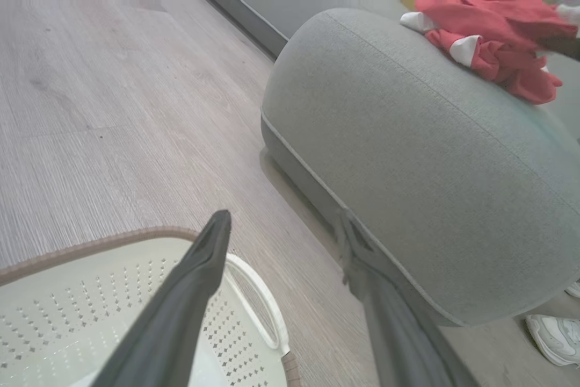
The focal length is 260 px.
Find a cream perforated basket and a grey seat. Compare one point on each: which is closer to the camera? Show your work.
Cream perforated basket: pixel (41, 327), depth ≈ 23.0 cm
Grey seat: pixel (406, 143), depth ≈ 37.2 cm
Compare the depths: 23.0 < 37.2
Closer: cream perforated basket
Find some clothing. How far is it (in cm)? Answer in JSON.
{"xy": [487, 31], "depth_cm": 37.7}
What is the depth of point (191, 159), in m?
0.556
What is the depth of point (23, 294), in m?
0.205
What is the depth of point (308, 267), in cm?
49.8
